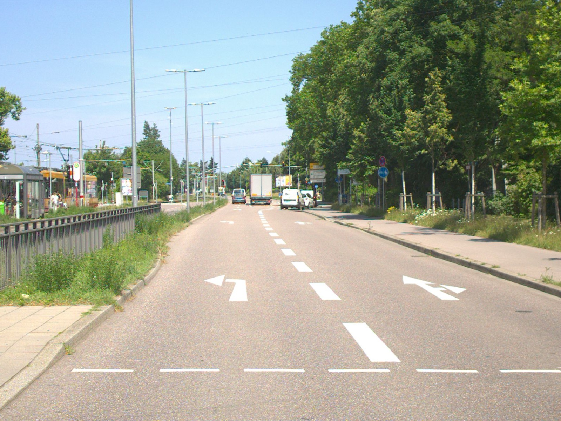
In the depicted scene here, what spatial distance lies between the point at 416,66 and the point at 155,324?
156 feet

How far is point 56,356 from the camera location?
1039 cm

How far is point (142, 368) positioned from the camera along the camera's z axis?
10210 mm

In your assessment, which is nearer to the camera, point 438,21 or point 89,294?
point 89,294

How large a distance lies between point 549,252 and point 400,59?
34231mm

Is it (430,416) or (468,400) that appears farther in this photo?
(468,400)

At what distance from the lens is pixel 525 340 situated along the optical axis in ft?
40.1

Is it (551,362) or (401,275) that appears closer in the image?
(551,362)

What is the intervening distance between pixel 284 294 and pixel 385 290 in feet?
5.50

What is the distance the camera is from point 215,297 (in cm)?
1688

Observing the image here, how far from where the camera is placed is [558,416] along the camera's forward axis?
820 centimetres

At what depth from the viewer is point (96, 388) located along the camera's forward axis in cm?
918

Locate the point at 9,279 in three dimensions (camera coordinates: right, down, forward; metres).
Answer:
(-3.99, 1.01, 17.62)

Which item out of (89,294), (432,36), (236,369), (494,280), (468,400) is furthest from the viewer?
(432,36)

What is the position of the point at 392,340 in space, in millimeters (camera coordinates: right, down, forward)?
(1127, 1300, 12145)

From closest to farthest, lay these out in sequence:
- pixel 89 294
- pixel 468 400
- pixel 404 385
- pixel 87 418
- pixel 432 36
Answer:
pixel 87 418
pixel 468 400
pixel 404 385
pixel 89 294
pixel 432 36

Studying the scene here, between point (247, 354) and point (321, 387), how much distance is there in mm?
1795

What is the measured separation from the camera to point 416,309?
15.3 m

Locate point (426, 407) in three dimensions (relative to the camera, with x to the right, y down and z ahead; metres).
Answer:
(1.03, 1.38, 8.54)

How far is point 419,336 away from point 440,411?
13.7 ft

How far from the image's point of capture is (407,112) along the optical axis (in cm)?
5898

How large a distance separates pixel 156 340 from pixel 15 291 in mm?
3826

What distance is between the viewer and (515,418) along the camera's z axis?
807 cm
